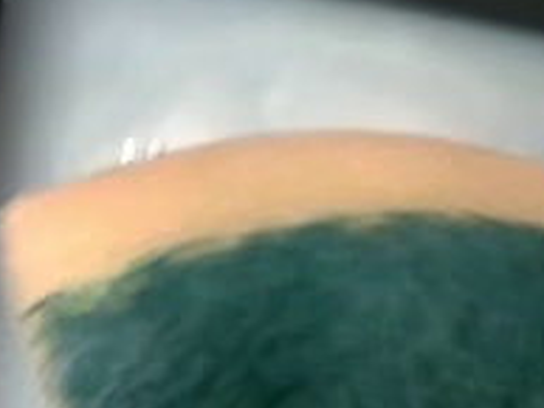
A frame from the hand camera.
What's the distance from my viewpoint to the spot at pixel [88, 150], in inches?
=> 8.7 inches
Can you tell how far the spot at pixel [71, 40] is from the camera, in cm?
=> 22.2 centimetres
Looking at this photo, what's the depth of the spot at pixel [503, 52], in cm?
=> 22.6 centimetres
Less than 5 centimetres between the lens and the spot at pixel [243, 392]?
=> no
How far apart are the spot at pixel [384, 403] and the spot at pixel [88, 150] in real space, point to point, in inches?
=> 6.2 inches
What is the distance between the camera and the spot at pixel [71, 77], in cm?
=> 22.2 centimetres
